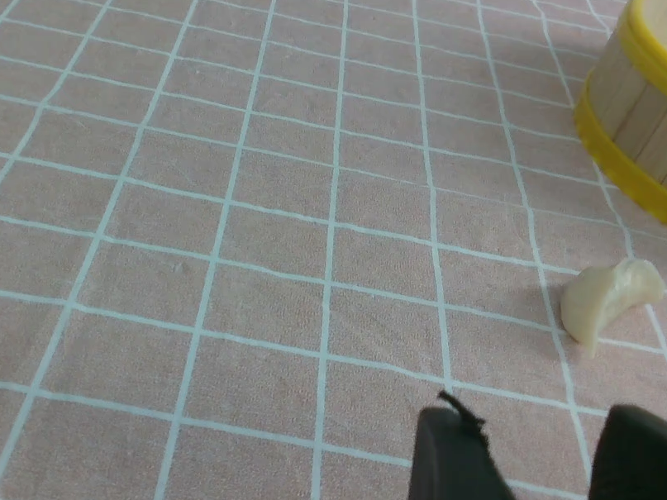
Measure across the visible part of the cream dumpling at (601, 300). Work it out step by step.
Actual span ≈ 4.7 cm
Edge pixels: (566, 330), (649, 262)
Apparent span = sqrt((649 - 566)^2 + (330 - 262)^2) = 107 px
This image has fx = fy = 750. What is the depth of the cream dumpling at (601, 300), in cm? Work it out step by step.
Depth = focal length * actual span / apparent span = 750 * 4.7 / 107 = 32.9 cm
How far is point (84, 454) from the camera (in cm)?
23.4
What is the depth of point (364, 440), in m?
0.258
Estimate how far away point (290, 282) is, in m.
0.309
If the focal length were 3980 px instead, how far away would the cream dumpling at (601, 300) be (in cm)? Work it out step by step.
Depth = focal length * actual span / apparent span = 3980 * 4.7 / 107 = 174.8 cm
